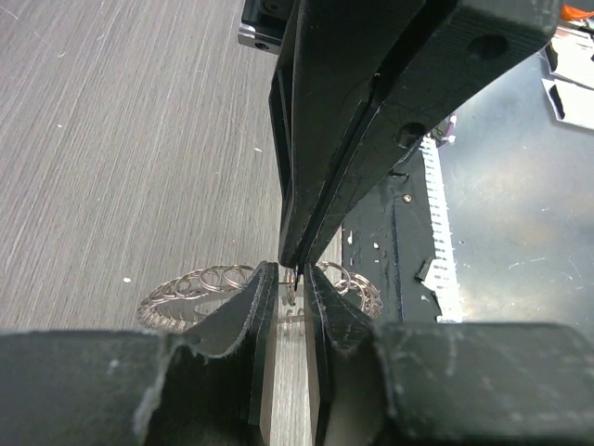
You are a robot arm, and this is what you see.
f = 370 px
Query: closer to camera: the spot at pixel <491, 88> or the spot at pixel <391, 59>?
Result: The spot at pixel <391, 59>
Query: How far back from the lens is the spot at pixel <75, 223>? I need it in centimeters.
Result: 31.3 centimetres
Query: Judging from the image, how far is the spot at pixel <59, 72> from the spot at pixel <75, 223>? I need it in centimeters.
Result: 17.8 centimetres
